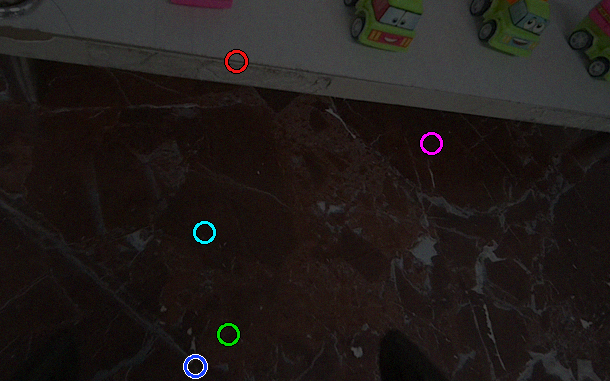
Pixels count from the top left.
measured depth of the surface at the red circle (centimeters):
17
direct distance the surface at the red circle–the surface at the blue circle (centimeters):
13
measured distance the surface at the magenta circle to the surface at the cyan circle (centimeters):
18
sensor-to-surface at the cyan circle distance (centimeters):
21
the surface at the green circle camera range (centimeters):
20
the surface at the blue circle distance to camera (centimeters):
18
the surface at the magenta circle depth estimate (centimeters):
31
